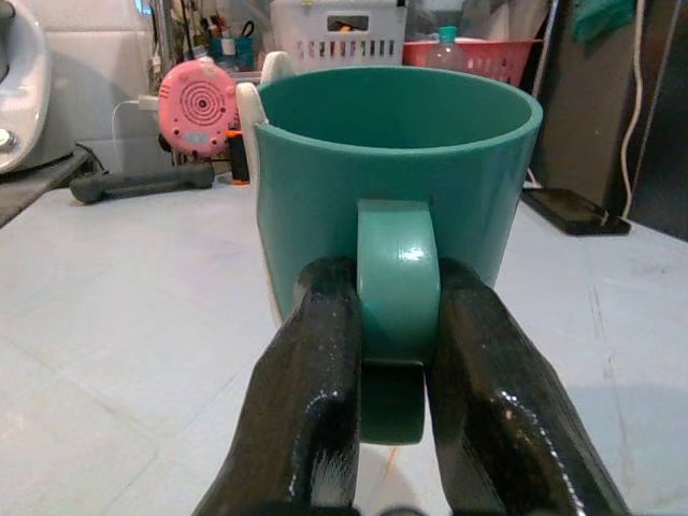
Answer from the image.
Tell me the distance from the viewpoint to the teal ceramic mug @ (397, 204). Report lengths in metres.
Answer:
I'd say 0.088 metres.
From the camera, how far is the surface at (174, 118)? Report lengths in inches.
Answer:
27.7 inches from the camera.
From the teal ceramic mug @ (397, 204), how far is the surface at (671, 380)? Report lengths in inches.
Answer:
Around 11.2 inches.
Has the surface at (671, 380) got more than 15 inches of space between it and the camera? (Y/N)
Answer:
N
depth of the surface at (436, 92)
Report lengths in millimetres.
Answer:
Around 153 millimetres.
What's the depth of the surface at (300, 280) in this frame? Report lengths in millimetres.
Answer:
Roughly 85 millimetres from the viewpoint.
